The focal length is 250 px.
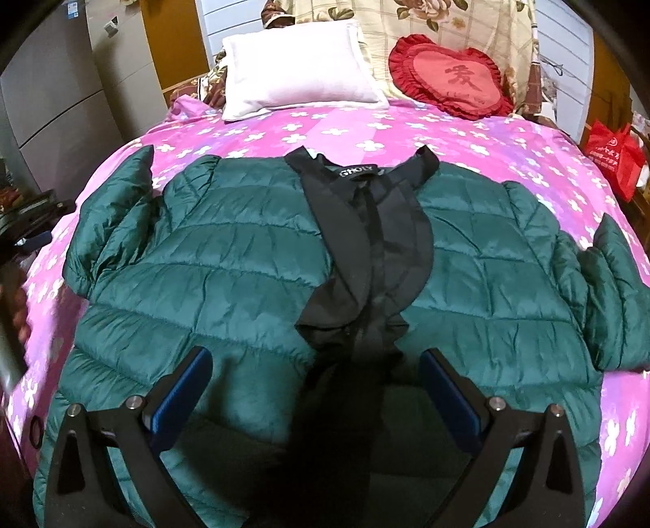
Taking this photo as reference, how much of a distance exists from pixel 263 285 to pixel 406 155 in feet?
0.92

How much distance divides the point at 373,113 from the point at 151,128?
1.38m

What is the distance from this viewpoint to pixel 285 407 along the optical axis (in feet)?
0.36

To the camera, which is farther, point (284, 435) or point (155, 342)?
point (155, 342)

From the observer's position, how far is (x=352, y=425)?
100 mm

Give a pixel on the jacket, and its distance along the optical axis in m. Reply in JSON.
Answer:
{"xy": [228, 260], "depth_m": 0.173}

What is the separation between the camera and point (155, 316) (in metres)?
0.15

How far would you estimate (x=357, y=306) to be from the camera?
134 millimetres

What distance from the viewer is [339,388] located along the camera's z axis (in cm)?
11.0

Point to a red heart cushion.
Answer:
(451, 77)

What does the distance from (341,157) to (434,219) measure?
0.580 ft

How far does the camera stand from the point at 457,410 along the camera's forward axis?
0.07 m

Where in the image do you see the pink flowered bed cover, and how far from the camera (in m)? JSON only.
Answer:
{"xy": [467, 134], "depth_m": 0.365}

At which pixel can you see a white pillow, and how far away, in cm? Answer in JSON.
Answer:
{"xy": [301, 69], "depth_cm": 45.1}

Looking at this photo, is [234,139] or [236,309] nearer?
[236,309]

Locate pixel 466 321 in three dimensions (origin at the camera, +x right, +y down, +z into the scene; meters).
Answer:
(0.095, 0.027, 0.131)

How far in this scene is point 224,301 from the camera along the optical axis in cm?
15.2

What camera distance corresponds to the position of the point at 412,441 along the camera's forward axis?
0.301ft

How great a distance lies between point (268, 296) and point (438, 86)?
81.5 centimetres

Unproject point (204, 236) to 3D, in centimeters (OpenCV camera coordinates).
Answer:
(-9.2, -3.5, 19.2)
